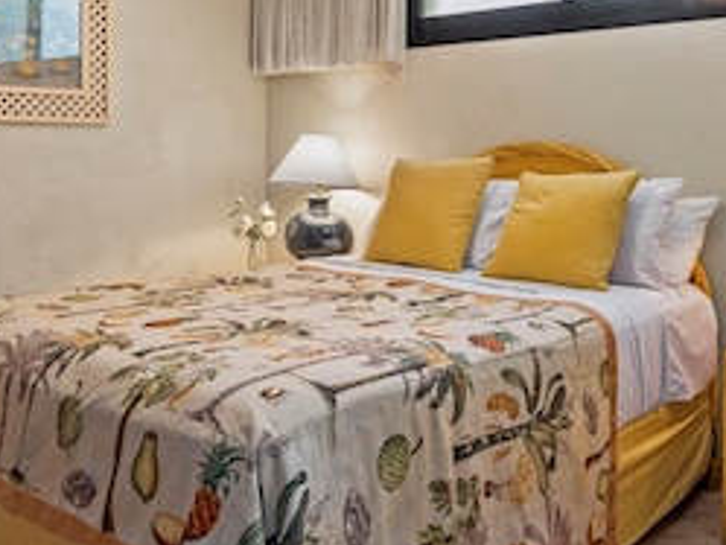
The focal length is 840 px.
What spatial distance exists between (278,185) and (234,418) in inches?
120

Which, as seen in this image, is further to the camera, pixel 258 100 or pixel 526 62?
pixel 258 100

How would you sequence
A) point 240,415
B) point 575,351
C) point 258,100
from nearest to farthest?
point 240,415 < point 575,351 < point 258,100

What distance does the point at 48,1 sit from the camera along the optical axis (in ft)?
12.1

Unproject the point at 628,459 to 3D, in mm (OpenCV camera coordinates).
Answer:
(743, 505, 2383)

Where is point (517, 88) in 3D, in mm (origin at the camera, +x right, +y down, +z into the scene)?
(660, -785, 3451)

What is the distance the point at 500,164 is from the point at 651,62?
746mm

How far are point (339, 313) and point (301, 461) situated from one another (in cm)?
79

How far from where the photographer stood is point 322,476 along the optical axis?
154 cm

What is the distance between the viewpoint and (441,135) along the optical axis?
377 centimetres

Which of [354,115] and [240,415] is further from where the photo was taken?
[354,115]

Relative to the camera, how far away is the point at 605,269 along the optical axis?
264cm

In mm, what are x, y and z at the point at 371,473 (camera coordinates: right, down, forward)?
(22, 362, 1637)

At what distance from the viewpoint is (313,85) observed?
4.38m

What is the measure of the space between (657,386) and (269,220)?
7.80 ft

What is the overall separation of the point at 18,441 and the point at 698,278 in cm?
215

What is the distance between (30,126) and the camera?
12.4ft

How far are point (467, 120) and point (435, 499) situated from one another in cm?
223

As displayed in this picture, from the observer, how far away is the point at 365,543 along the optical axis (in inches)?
64.1

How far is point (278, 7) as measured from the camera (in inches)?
171

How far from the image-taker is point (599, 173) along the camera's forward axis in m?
3.05

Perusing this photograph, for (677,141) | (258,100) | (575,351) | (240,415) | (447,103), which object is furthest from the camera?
(258,100)

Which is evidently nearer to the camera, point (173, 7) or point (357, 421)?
point (357, 421)
